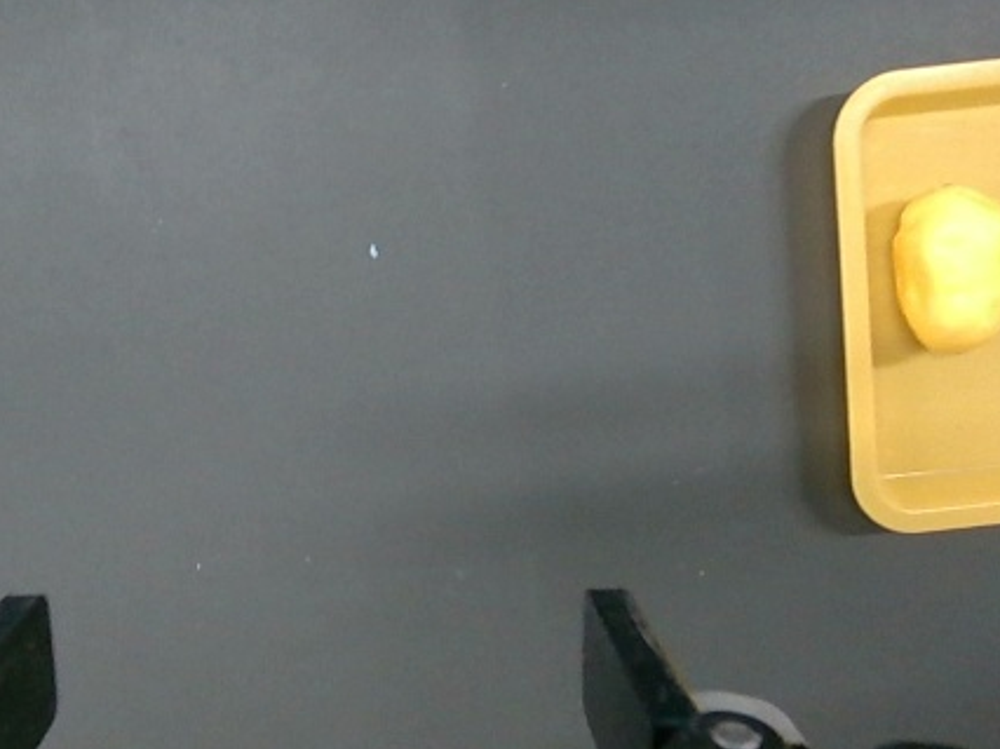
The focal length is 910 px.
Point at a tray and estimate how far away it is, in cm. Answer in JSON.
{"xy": [994, 433], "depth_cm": 54.0}
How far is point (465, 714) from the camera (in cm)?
56.4
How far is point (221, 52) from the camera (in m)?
0.520
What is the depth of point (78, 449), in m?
0.546
